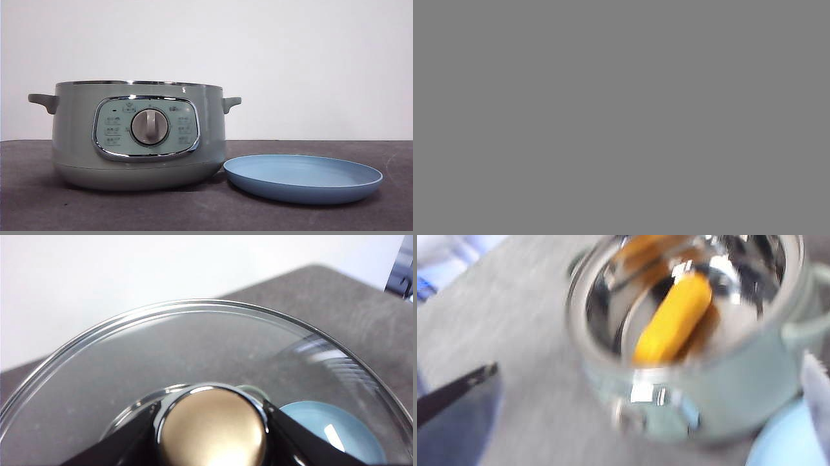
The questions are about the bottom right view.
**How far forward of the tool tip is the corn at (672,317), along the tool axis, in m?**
0.294 m.

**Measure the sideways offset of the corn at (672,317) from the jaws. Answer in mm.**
Right by 18 mm.

